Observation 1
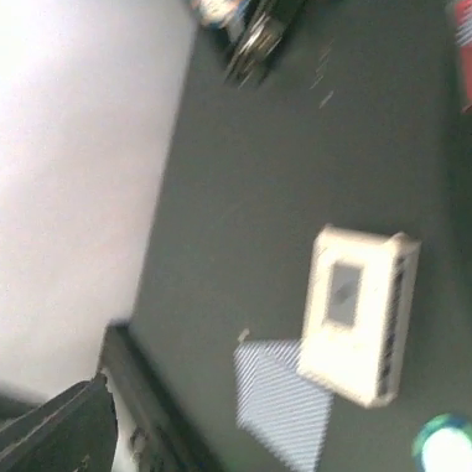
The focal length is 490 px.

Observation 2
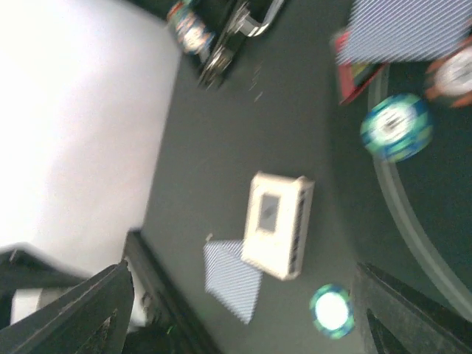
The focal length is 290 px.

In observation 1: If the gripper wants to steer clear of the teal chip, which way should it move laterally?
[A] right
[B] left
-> [B] left
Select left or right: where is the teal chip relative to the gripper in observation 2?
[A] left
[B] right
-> [B] right
